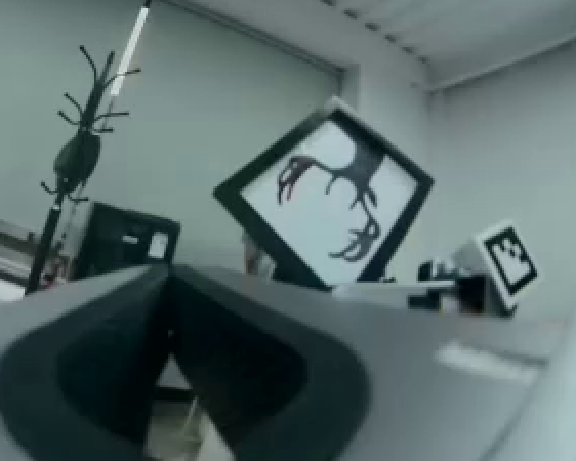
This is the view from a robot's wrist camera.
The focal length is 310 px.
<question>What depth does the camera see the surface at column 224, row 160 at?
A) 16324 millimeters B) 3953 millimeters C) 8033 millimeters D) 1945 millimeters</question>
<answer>D</answer>
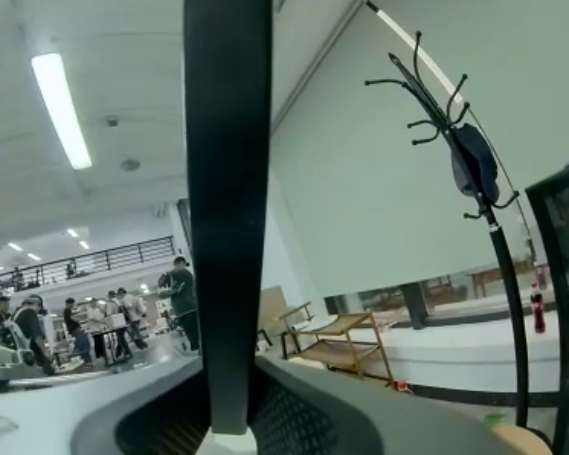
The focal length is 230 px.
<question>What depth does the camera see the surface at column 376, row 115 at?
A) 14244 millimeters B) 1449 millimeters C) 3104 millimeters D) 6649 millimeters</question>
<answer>B</answer>
